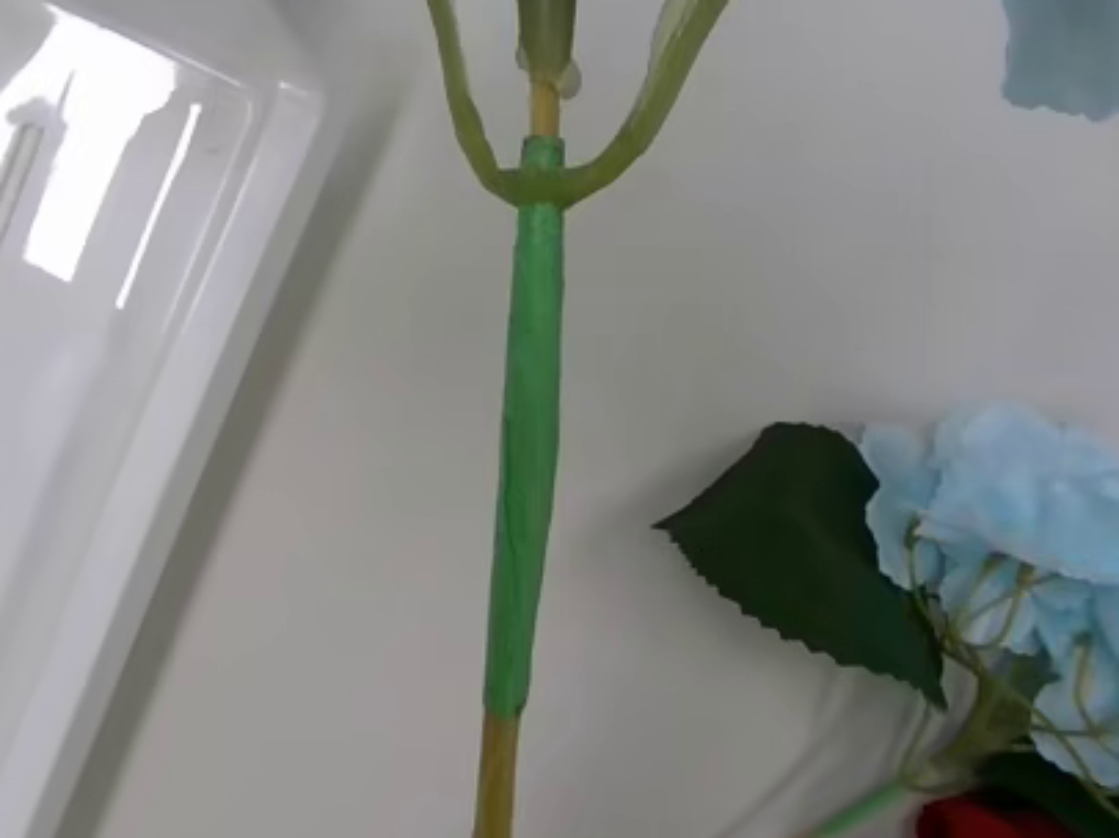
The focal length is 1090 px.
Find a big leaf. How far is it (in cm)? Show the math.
Location: (792, 530)
Opposite edges: (735, 464), (945, 698)
Apparent size = √((945 - 735)² + (698 - 464)²) = 314 px
Actual size ≈ 8.5 cm
Depth = focal length · actual size / apparent size = 1090 · 8.5 / 314 = 29.5 cm
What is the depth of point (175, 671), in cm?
31.9
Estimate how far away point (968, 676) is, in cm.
33.6
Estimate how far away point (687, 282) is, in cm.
31.2
